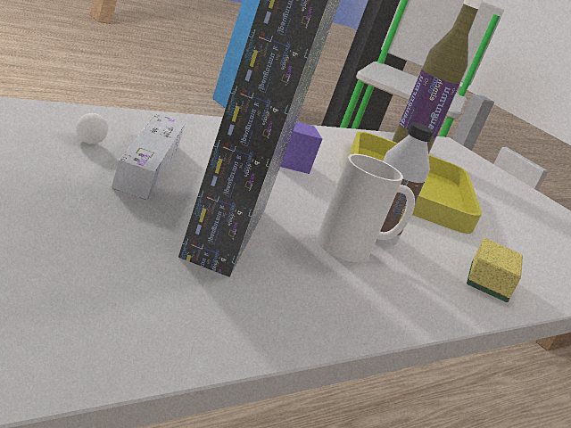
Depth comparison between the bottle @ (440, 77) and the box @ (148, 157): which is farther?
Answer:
bottle
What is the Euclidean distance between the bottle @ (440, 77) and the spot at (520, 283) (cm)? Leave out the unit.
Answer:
48.9
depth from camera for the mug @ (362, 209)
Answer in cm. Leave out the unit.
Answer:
88.7
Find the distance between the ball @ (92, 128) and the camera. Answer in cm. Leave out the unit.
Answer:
94.6
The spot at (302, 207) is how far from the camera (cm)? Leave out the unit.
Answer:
101.9
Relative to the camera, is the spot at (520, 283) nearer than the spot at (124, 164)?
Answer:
No
